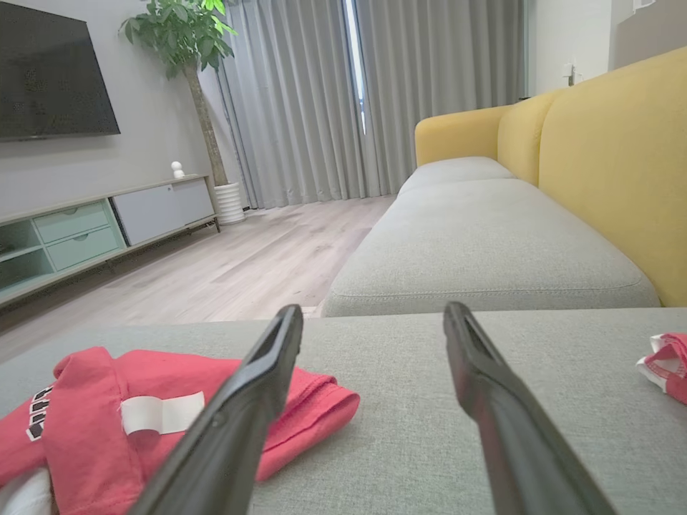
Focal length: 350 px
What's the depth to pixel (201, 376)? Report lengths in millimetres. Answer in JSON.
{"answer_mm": 287}
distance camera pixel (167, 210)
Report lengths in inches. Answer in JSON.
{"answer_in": 103}
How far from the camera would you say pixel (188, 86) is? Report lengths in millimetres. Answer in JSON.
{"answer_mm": 3431}
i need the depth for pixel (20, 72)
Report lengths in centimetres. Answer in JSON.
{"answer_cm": 205}
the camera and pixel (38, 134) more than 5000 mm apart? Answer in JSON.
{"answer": false}
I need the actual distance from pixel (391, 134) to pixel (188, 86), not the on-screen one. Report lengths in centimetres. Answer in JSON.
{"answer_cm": 192}
